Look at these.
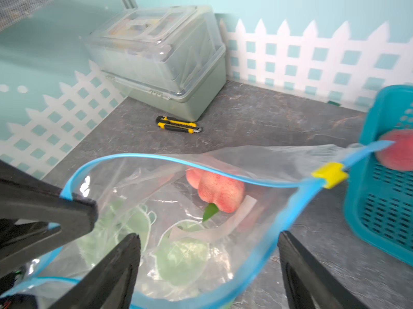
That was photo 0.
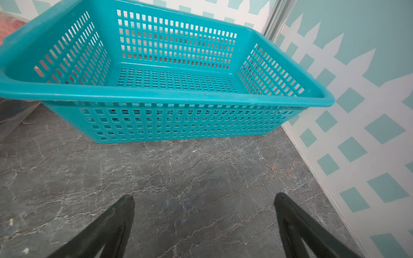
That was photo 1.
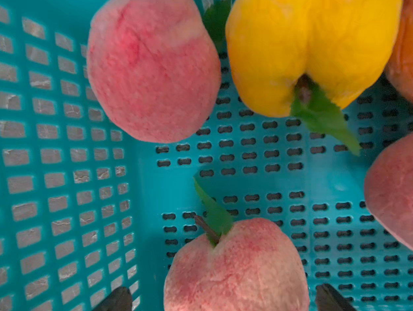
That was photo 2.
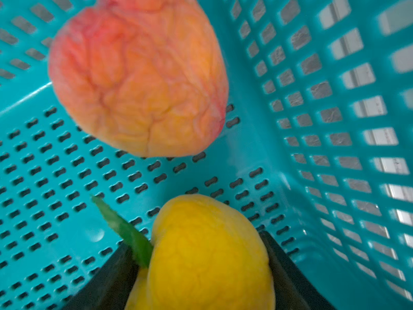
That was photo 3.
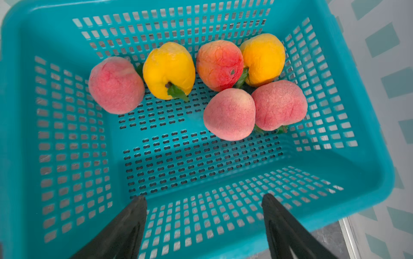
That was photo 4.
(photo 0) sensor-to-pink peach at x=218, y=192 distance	0.324 metres
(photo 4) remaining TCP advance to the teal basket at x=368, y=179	0.052 metres
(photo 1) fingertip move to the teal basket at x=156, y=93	0.039 metres left / 0.056 metres up / 0.053 metres forward
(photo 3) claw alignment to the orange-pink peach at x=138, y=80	0.018 metres left / 0.082 metres up
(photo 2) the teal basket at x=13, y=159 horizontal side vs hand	left
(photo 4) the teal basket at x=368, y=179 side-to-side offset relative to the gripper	0.174 metres right
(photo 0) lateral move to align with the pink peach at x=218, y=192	0.018 metres right
